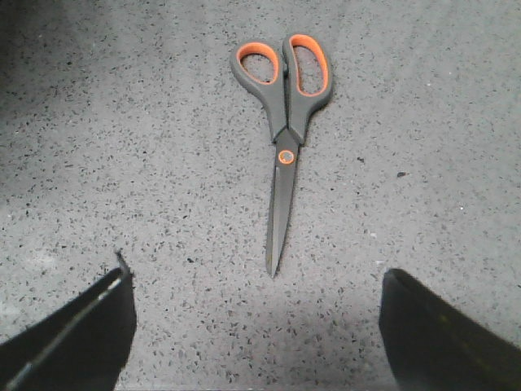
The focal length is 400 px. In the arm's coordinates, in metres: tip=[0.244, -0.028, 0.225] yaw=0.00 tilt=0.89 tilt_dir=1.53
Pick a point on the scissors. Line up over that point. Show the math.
Scissors: at (290, 106)
Going straight down, the gripper lands at: (256, 353)
Gap right in the image ≈ 0.027 m
Gap up in the image ≈ 0.164 m
Image right, in the arm's axes = (cos(yaw), sin(yaw)) = (cos(0.00), sin(0.00)) = (1.000, 0.000)
Image up, in the arm's axes = (-sin(yaw), cos(yaw)) = (0.000, 1.000)
Move = gap right * image right + gap up * image up = 0.027 * (1.000, 0.000) + 0.164 * (0.000, 1.000) = (0.027, 0.164) m
Target = tip + move = (0.244, -0.028) + (0.027, 0.164) = (0.271, 0.136) m
Length of the move = sqrt(0.027^2 + 0.164^2) = 0.166 m
Lined up before moving (within 0.02 m)? 0.166 >= 0.02, so no
